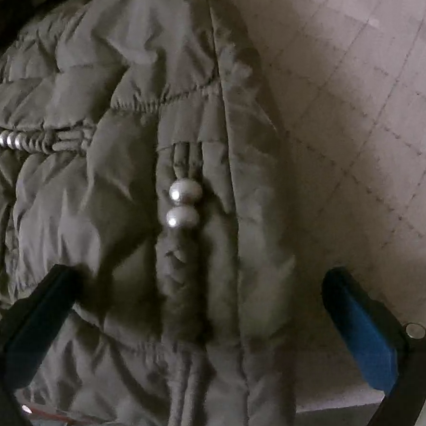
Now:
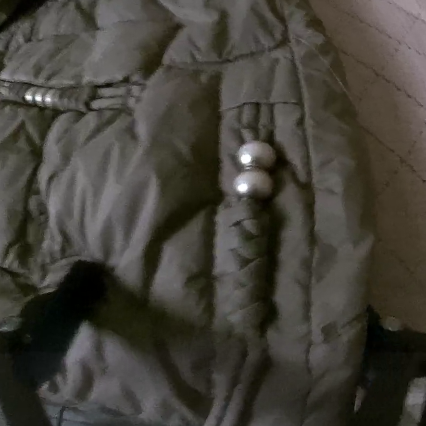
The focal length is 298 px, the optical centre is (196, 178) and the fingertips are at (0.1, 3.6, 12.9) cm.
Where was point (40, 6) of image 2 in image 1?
[9, 47]
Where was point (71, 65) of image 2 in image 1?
[36, 109]
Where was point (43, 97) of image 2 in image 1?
[12, 141]
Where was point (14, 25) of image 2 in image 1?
out of view
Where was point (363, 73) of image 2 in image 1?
[305, 90]
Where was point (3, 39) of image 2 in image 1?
out of view
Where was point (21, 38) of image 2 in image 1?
out of view
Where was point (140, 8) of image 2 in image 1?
[92, 51]
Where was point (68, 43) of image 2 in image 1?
[32, 87]
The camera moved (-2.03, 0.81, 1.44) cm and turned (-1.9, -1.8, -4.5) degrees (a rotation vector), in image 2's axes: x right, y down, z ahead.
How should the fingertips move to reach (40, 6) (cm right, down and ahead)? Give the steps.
Match in image 1: (9, 47)
Lens distortion: too large to triangulate
Estimated depth ~ 20.6 cm
Right of the camera ~ -14.0 cm
Down from the camera ~ -15.3 cm
From the fingertips = (right, down, depth) - fingertips = (-14.0, -15.3, 20.6) - (0.1, 3.6, 12.9) = (-14.1, -18.9, 7.7) cm
Between the fingers? no
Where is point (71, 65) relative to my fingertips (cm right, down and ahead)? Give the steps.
Match in image 1: (36, 109)
Lens distortion: too large to triangulate
Estimated depth ~ 14.1 cm
Right of the camera ~ -6.7 cm
Down from the camera ~ -6.1 cm
From the fingertips = (right, down, depth) - fingertips = (-6.7, -6.1, 14.1) - (0.1, 3.6, 12.9) = (-6.8, -9.7, 1.2) cm
Between the fingers? no
